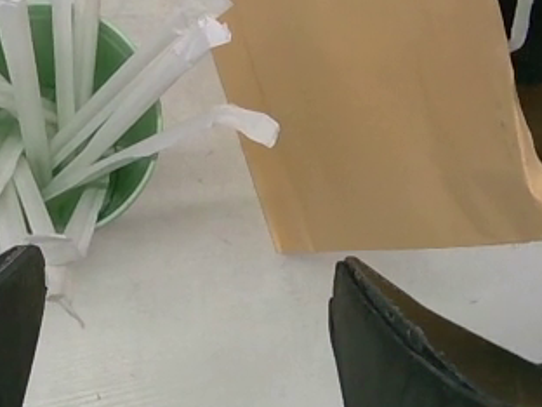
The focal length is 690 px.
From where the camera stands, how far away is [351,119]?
33.7 centimetres

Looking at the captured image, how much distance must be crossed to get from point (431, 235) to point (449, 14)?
0.319 ft

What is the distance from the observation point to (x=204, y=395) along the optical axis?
459mm

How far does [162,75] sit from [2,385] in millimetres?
174

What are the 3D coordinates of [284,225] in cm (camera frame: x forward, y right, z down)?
(45.9, 0.8, 1.4)

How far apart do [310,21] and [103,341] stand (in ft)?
0.79

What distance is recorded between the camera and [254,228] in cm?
48.1

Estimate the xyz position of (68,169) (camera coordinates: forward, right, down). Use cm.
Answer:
(35.1, -10.6, -1.8)

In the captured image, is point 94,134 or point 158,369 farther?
point 158,369

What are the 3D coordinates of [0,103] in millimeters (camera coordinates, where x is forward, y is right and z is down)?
(297, -122, -45)

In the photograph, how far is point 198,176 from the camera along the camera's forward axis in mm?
471

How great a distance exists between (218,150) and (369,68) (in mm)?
188

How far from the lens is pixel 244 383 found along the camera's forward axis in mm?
469

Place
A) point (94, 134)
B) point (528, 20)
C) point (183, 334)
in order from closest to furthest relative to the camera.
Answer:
1. point (528, 20)
2. point (94, 134)
3. point (183, 334)

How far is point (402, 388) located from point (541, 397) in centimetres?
2.2

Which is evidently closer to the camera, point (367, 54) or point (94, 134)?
point (367, 54)

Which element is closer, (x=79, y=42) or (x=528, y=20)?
(x=528, y=20)

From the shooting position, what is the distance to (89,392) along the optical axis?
0.43m

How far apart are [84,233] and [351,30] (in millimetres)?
150

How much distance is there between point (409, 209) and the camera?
1.040 feet

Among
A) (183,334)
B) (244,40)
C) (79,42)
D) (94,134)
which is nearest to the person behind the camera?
(79,42)

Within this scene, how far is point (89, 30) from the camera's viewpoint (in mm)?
297

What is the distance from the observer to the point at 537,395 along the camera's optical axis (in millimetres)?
78
